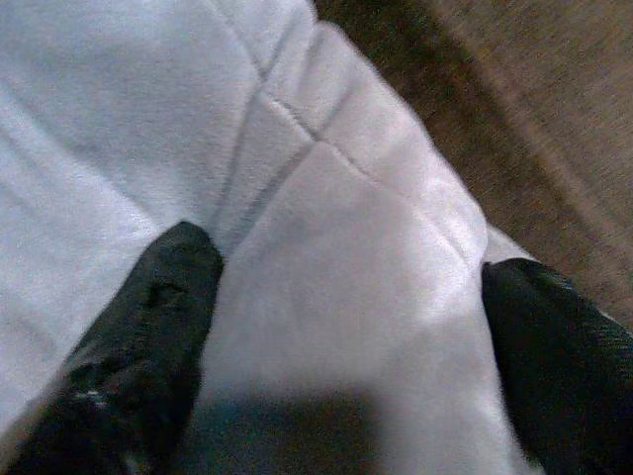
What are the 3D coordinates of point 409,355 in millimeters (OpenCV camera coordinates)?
(15, 20, 68)

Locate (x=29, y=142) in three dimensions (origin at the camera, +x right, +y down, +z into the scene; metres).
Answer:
(-0.065, -0.021, 0.089)

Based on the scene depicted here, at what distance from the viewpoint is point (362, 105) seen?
0.088 meters

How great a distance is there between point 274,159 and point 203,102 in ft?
0.063

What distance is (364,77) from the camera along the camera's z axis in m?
0.092

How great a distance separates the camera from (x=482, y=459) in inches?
2.49

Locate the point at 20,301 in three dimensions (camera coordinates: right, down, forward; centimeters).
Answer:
(-6.8, 1.5, 9.1)

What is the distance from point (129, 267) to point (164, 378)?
0.038 metres

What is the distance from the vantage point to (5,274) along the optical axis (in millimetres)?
91

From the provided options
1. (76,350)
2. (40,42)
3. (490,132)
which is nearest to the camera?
(76,350)

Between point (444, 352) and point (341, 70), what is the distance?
62 millimetres

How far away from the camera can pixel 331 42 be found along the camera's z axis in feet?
0.295

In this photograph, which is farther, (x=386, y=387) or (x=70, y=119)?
(x=70, y=119)

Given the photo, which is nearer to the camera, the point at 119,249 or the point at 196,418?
the point at 196,418

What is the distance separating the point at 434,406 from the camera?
0.066 meters

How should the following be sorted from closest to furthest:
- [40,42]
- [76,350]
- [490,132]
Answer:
[76,350] < [40,42] < [490,132]

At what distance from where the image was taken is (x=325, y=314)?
0.071 m

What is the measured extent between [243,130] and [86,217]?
4.2 cm

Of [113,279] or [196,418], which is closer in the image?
[196,418]

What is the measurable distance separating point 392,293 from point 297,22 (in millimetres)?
61

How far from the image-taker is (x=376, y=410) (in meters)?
0.064

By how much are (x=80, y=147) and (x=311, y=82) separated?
0.175 ft

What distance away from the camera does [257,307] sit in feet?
0.252
